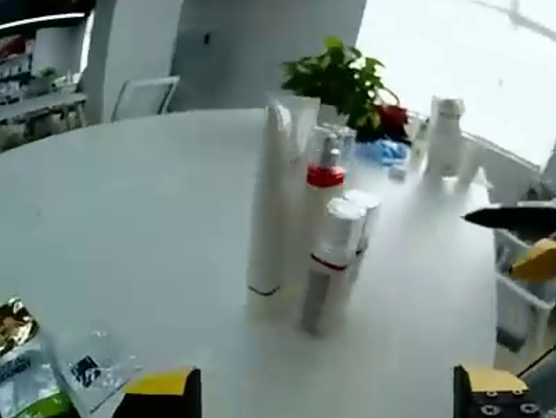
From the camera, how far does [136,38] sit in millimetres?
2057

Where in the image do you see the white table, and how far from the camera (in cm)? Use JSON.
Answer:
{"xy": [122, 223], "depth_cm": 35.8}

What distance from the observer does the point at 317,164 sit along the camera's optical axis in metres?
0.24

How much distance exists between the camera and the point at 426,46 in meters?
1.80

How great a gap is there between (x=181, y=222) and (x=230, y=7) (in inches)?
120.23

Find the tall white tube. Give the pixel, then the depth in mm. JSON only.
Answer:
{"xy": [269, 204], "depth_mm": 200}

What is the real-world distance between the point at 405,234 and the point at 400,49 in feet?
6.89

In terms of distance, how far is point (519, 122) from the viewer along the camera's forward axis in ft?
5.11

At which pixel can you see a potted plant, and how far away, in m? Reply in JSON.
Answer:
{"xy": [340, 82], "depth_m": 0.884}

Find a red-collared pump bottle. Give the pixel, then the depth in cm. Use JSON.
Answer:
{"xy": [324, 169], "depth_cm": 23.9}

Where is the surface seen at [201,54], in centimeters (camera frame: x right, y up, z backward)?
(-88.9, 171.4, -285.3)

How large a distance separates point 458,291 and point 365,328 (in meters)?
0.17

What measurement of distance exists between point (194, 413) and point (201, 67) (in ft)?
11.06

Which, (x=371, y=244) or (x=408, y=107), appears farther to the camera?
(x=408, y=107)

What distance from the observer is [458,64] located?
1.71 meters

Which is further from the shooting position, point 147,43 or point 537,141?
point 147,43

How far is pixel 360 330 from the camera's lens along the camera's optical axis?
0.837 feet

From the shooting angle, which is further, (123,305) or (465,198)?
(465,198)

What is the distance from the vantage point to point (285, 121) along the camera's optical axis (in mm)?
176

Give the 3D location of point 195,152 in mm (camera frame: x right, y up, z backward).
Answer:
(-193, 132, -658)

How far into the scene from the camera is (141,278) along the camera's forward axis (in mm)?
275
